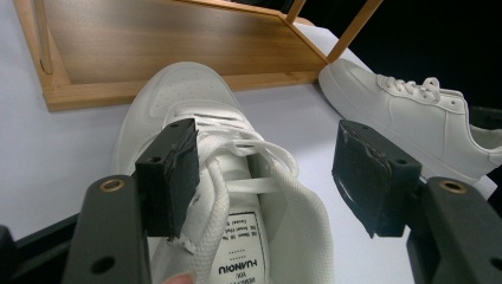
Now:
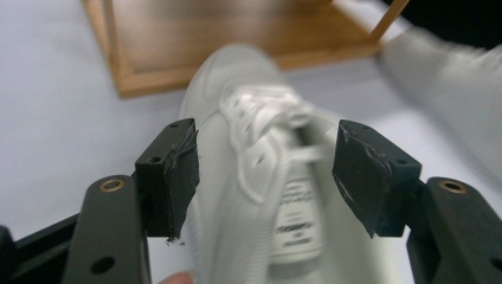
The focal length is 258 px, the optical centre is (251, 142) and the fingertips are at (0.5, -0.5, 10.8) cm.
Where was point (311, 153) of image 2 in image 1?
[259, 183]
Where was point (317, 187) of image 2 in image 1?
[263, 221]
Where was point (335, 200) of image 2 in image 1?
[285, 232]
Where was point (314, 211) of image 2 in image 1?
[257, 248]
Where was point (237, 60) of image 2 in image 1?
[189, 78]
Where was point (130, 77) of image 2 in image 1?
[65, 88]
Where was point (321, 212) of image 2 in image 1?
[266, 248]
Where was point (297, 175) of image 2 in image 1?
[242, 208]
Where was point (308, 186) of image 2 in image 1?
[252, 220]
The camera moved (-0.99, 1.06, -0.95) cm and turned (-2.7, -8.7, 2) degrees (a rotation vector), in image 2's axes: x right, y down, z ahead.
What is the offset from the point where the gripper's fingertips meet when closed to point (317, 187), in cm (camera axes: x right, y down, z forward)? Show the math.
In image 1: (263, 221)
Lens distortion: small
Corrected for the turn = (263, 221) rotated by (2.7, 8.7, -2) degrees = (305, 208)
Disparity in y = 208 - 187 = 21 px
Pixels from centre = 208 - 142 = 66 px
Depth = (focal length * move down - pixels from centre * move ahead) / disparity = (258 * 1.06 - 66 * (-0.95)) / 21 = (273.48 - (-62.7)) / 21 = 336.18 / 21 = 16.0 cm
Right of the camera = (x - centre x) * depth / focal length = (317 - 251) * 16.0 / 258 = 4.1 cm
Down from the camera = (y - centre y) * depth / focal length = (187 - 142) * 16.0 / 258 = 2.8 cm
Offset = (right, down, depth) - fingertips = (4.1, 2.8, 16.0) - (0.5, -0.5, 10.8) = (3.6, 3.3, 5.2) cm
Would the fingertips close on that exact spot? no
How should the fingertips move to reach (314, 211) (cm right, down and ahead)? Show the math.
In image 1: (257, 248)
Lens distortion: small
Corrected for the turn = (257, 248) rotated by (2.7, 8.7, -2) degrees = (300, 235)
Disparity in y = 235 - 211 = 24 px
Pixels from centre = 235 - 142 = 93 px
Depth = (focal length * move down - pixels from centre * move ahead) / disparity = (258 * 1.06 - 93 * (-0.95)) / 24 = (273.48 - (-88.35)) / 24 = 361.83 / 24 = 15.1 cm
Right of the camera = (x - centre x) * depth / focal length = (314 - 251) * 15.1 / 258 = 3.7 cm
Down from the camera = (y - centre y) * depth / focal length = (211 - 142) * 15.1 / 258 = 4.0 cm
Offset = (right, down, depth) - fingertips = (3.7, 4.0, 15.1) - (0.5, -0.5, 10.8) = (3.2, 4.5, 4.3) cm
Would the fingertips close on that exact spot? no
